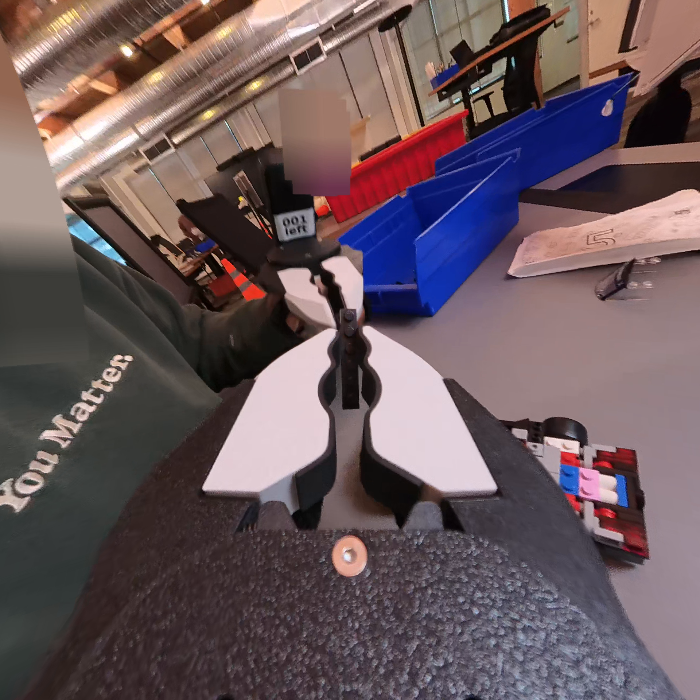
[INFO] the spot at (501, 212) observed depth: 43 cm
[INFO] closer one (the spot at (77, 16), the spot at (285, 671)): The spot at (285, 671)
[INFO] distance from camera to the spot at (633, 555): 13 cm
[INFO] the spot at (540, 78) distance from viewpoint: 311 cm
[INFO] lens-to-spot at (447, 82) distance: 278 cm
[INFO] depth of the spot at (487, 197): 39 cm
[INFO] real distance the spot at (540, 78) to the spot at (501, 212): 418 cm
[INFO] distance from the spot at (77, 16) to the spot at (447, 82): 317 cm
